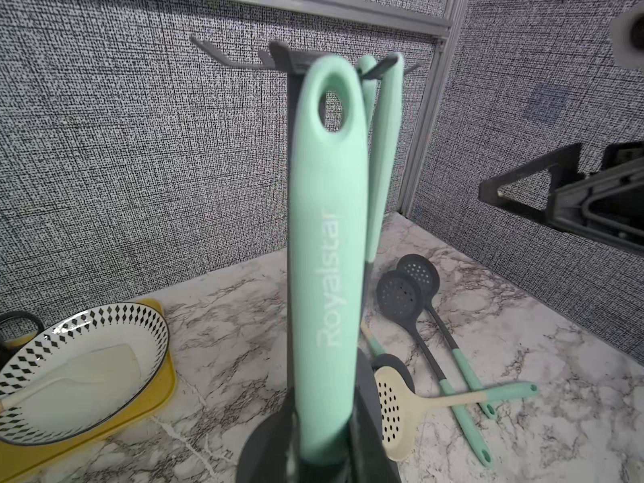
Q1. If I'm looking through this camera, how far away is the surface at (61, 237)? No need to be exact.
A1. 0.44 meters

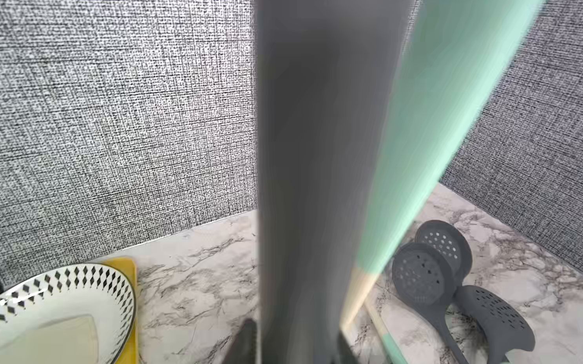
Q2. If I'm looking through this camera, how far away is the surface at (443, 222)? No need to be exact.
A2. 0.49 meters

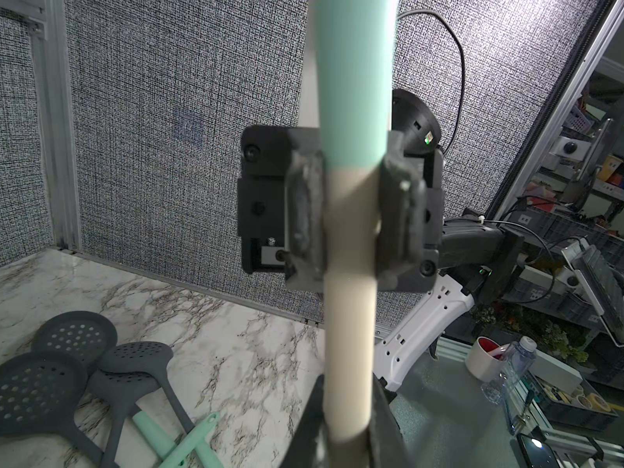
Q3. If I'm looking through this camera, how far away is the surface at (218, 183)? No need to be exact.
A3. 0.66 meters

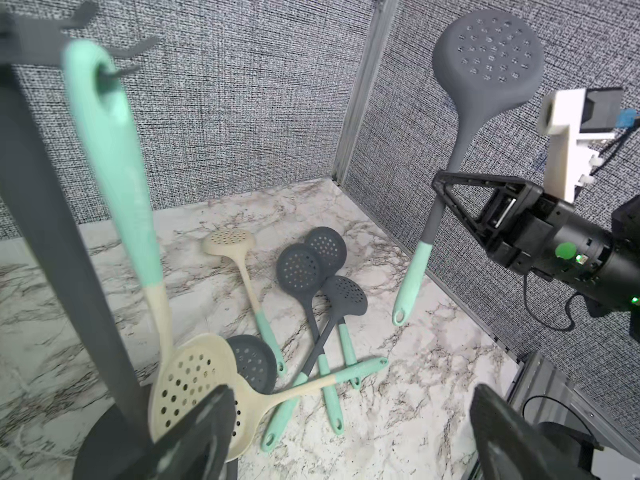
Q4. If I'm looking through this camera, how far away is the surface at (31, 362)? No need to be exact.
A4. 0.38 meters

